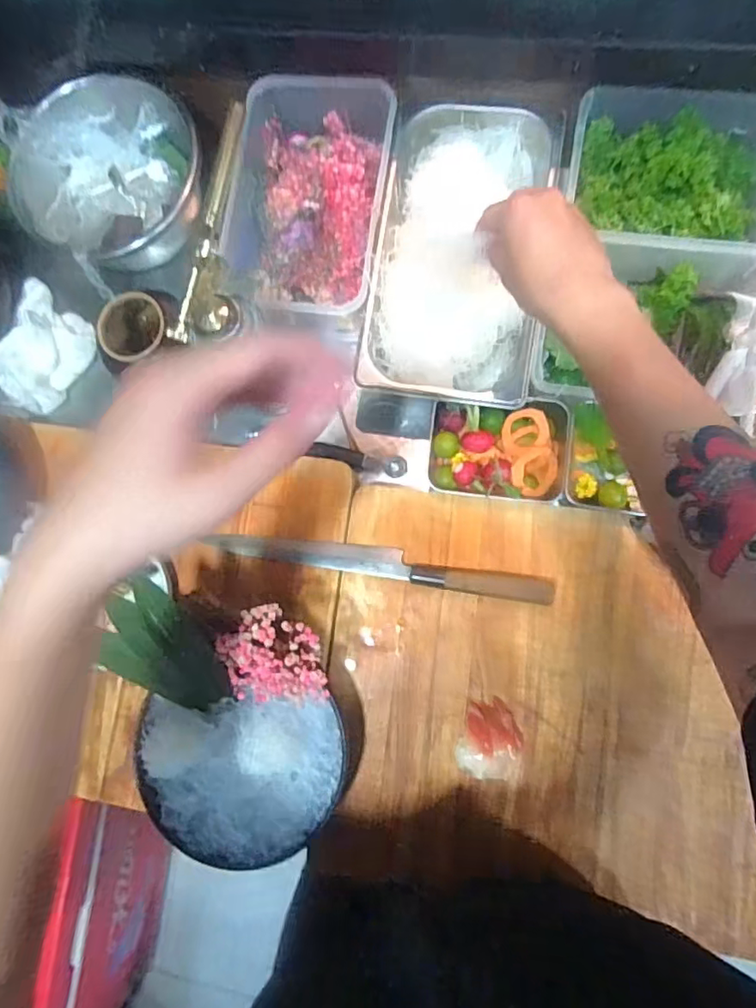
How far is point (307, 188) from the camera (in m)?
0.59
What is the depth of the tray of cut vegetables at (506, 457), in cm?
57.6
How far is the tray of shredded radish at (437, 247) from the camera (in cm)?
58.4
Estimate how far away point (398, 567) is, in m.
0.55
